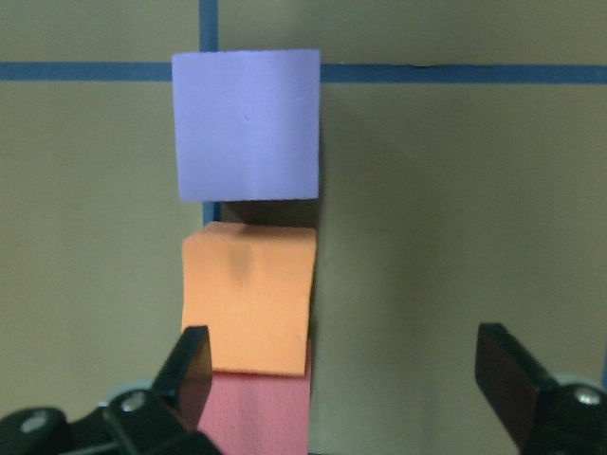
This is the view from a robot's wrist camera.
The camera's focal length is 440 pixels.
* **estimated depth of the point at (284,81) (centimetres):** 17.0
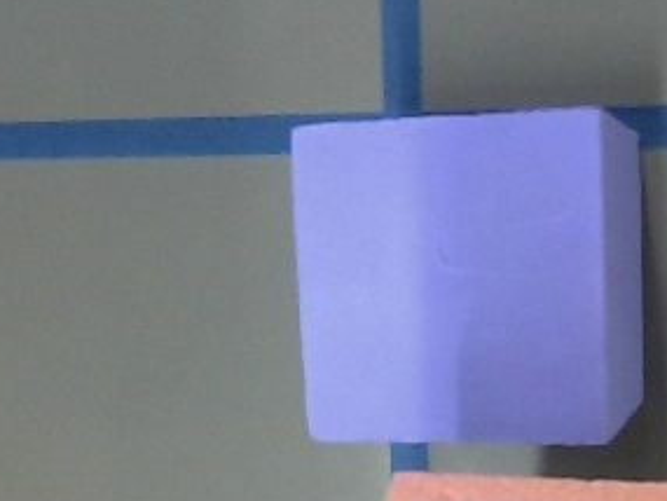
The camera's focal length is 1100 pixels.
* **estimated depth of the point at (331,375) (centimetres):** 21.3
